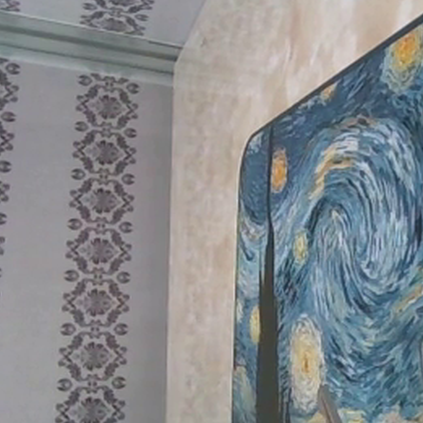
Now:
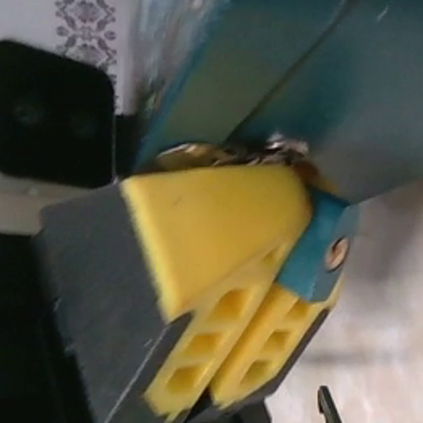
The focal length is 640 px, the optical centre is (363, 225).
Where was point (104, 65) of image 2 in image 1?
[121, 164]
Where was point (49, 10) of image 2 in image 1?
[70, 104]
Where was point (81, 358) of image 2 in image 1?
out of view
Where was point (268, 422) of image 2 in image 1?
out of view
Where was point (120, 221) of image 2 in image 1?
out of view
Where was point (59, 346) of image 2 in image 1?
out of view
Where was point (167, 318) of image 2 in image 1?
out of view
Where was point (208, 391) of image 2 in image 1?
out of view
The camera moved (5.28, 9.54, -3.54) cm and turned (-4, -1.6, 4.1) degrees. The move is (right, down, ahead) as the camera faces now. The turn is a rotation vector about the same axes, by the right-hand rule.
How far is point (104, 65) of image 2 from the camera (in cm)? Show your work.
Match in image 1: (121, 164)
Lens distortion: small
With the camera's turn undone = (121, 164) rotated by (4, 1.6, -4.1) degrees = (134, 136)
Parallax in y = 136 - 65 = 71 px
Pixels from centre = 136 - 225 = -89 px
Depth = (focal length * move down - pixels from centre * move ahead) / parallax = (640 * 9.54 - (-89) * (-3.54)) / 71 = (6105.6 - 315.06) / 71 = 5790.54 / 71 = 81.6 cm
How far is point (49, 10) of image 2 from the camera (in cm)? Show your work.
Match in image 1: (70, 104)
Lens distortion: small
With the camera's turn undone = (70, 104) rotated by (4, 1.6, -4.1) degrees = (78, 80)
Parallax in y = 80 - 10 = 70 px
Pixels from centre = 80 - 225 = -145 px
Depth = (focal length * move down - pixels from centre * move ahead) / parallax = (640 * 9.54 - (-145) * (-3.54)) / 70 = (6105.6 - 513.3) / 70 = 5592.3 / 70 = 79.9 cm
